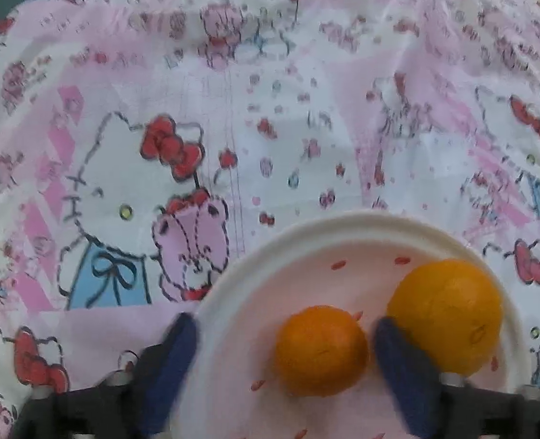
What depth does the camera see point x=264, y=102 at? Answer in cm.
approx. 19.2 cm
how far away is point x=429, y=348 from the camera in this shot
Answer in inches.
approx. 4.0 in
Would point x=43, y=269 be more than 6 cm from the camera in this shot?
yes
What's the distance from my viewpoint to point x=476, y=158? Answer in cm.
approx. 18.3 cm
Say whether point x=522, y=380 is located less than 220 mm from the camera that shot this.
yes
